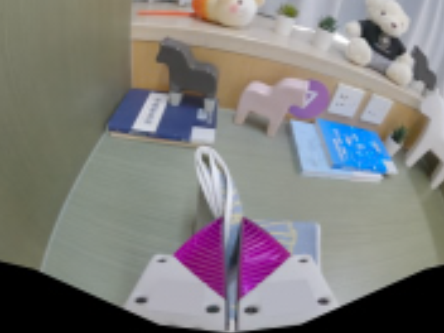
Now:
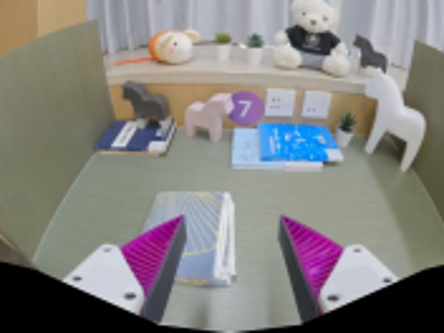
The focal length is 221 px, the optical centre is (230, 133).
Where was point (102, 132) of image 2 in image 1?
[114, 105]
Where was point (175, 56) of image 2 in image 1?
[236, 18]
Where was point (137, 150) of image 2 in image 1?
[174, 138]
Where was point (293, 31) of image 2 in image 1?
[367, 26]
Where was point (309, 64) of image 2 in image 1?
[375, 65]
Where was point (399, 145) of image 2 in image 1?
[431, 162]
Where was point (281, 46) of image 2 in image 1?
[356, 39]
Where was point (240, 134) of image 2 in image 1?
[300, 130]
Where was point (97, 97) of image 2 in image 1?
[115, 53]
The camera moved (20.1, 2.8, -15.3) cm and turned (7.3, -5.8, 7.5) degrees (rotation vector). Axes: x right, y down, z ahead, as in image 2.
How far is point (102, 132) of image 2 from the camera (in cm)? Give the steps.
Same point in image 1: (114, 105)
Lens distortion: too large to triangulate
Estimated depth ≈ 64.7 cm
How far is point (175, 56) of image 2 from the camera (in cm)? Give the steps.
Same point in image 1: (236, 18)
Lens distortion: too large to triangulate
Estimated depth ≈ 65.4 cm
